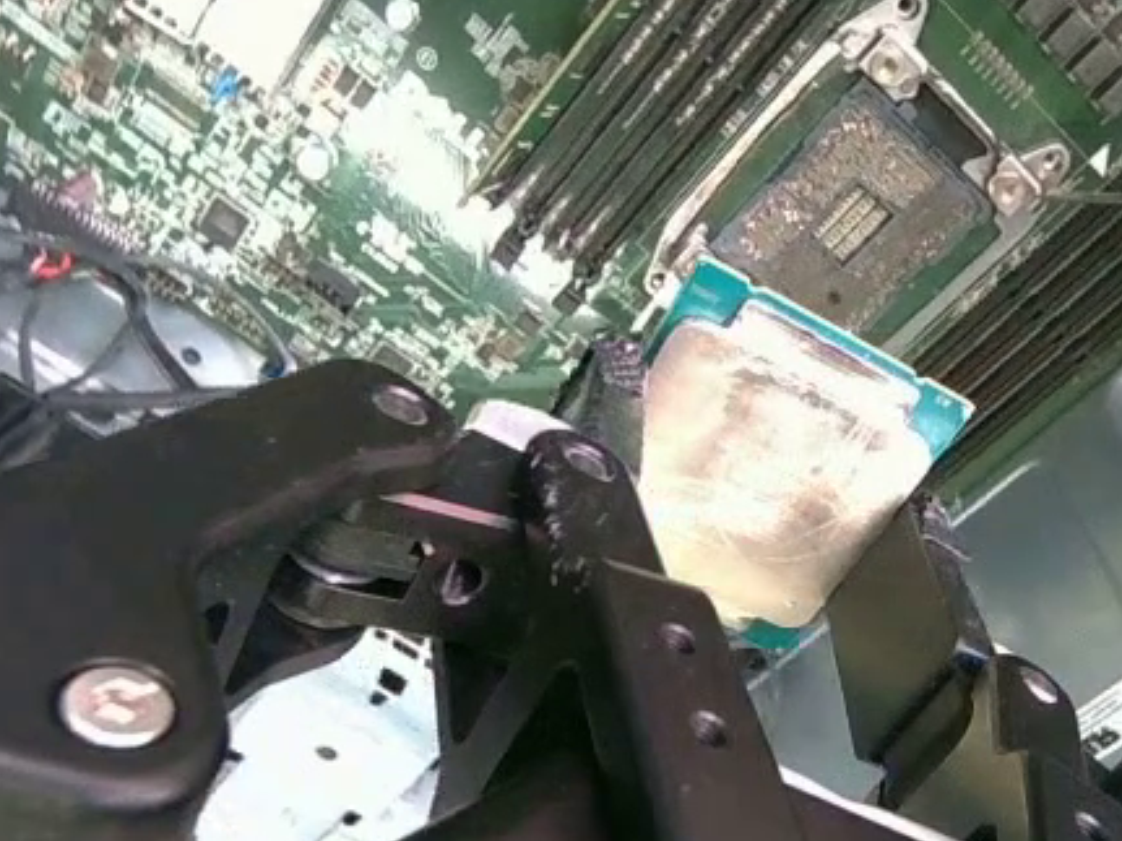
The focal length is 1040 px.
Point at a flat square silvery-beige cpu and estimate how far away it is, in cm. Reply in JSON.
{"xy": [787, 428], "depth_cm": 14.2}
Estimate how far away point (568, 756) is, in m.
0.081
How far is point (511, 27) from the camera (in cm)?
25.4
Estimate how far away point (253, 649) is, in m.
0.094
